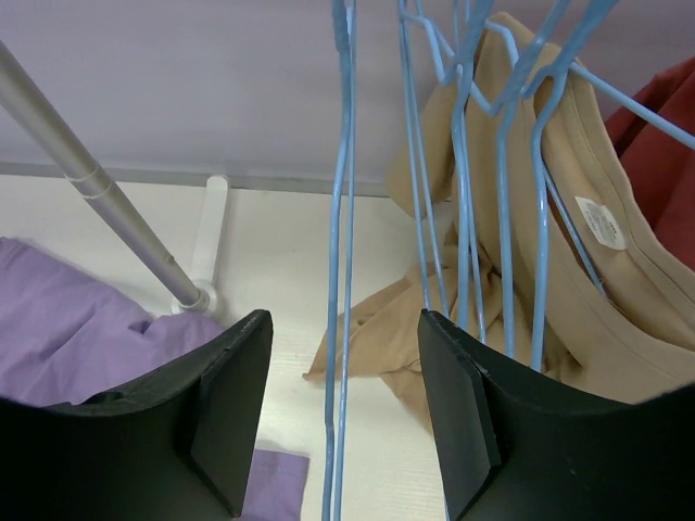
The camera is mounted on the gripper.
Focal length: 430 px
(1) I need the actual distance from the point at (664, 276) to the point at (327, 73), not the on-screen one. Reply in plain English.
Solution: The distance is about 37 cm.
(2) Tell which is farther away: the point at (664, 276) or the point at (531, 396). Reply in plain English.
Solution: The point at (664, 276), I'd say.
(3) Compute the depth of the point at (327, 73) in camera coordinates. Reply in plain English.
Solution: It's about 46 cm away.
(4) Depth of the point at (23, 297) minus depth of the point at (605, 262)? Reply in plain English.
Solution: The gap is 29 cm.
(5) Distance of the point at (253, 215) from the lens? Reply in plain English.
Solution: The point at (253, 215) sits about 59 cm away.
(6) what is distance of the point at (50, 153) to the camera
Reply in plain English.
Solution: About 25 cm.
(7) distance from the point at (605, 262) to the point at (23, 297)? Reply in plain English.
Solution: Around 63 cm, point to point.
